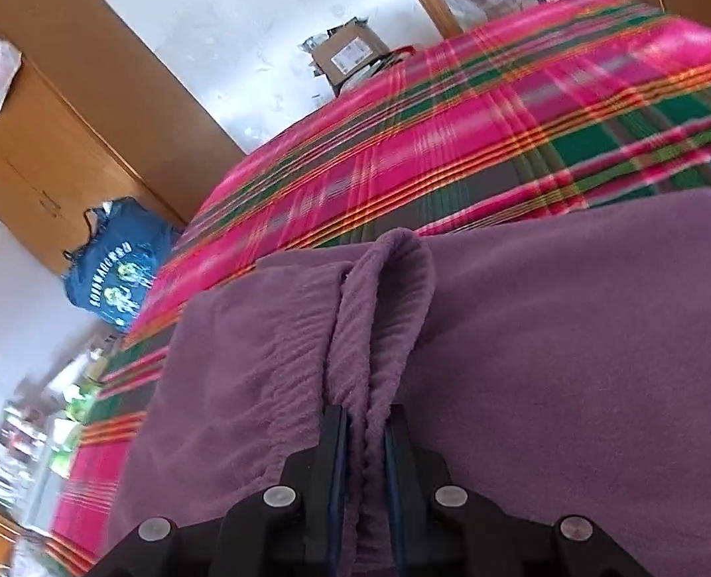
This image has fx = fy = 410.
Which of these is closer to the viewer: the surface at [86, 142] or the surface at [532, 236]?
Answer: the surface at [532, 236]
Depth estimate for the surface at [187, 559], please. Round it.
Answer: 6 cm
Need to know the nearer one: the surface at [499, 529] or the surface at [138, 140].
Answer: the surface at [499, 529]
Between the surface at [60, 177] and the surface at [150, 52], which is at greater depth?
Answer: the surface at [150, 52]
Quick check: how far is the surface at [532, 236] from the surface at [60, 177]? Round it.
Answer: 152 cm
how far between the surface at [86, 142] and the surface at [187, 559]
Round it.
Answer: 137 cm
